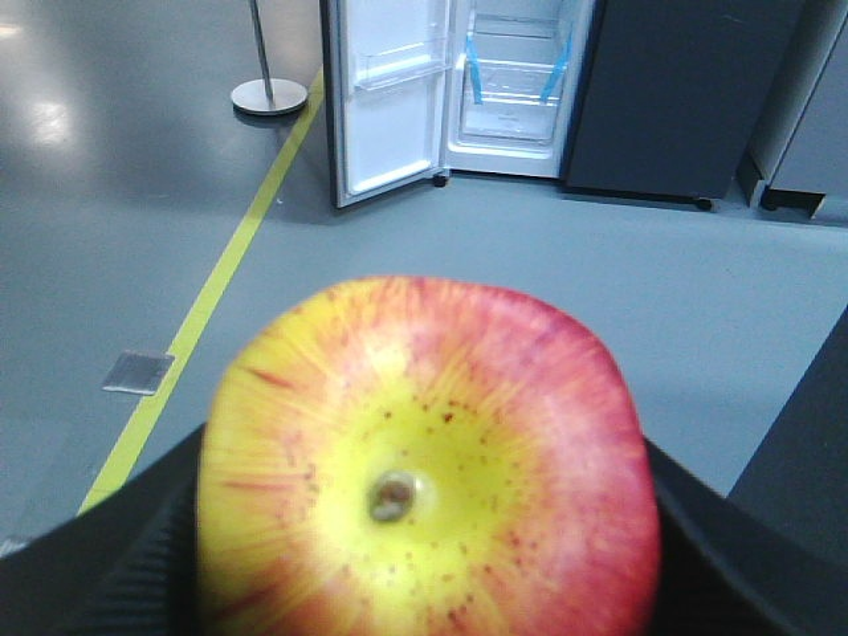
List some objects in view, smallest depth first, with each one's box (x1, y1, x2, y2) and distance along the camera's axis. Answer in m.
open refrigerator: [321, 0, 594, 207]; 1.818 m
dark gray cabinet: [562, 0, 803, 199]; 1.829 m
metal stand: [231, 0, 307, 115]; 2.482 m

